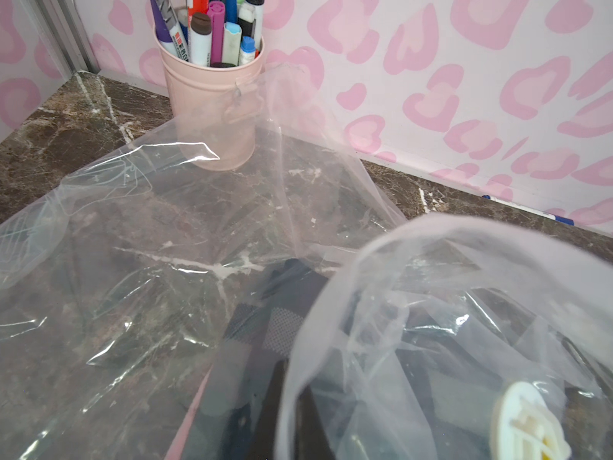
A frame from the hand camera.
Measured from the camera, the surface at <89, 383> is 183 mm away.
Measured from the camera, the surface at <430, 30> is 282 mm away.
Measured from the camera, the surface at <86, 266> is 217 mm away.
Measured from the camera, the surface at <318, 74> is 329 mm away.
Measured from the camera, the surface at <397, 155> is 404 mm away.
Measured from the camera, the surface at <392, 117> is 361 mm away.
